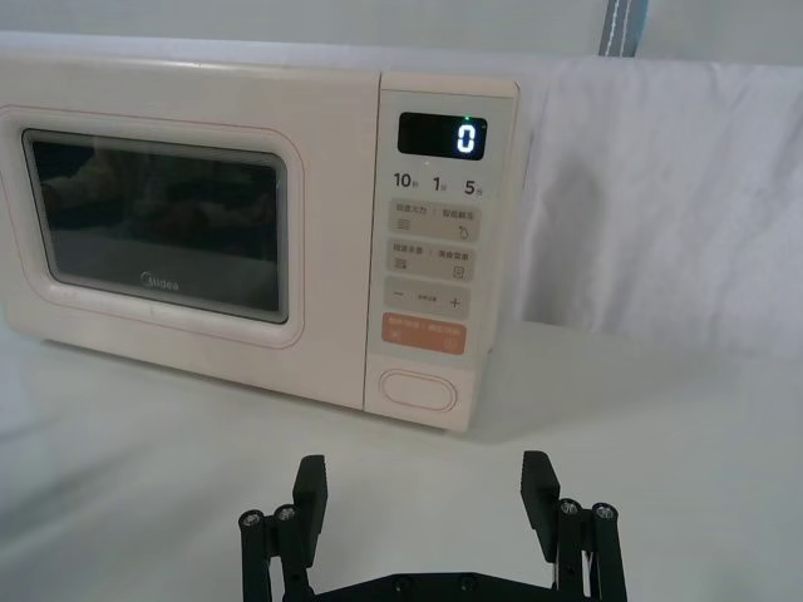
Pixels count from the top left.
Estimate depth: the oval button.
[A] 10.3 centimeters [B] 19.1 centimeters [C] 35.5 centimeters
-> [C] 35.5 centimeters
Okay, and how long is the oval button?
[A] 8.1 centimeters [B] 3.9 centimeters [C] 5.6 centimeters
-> [C] 5.6 centimeters
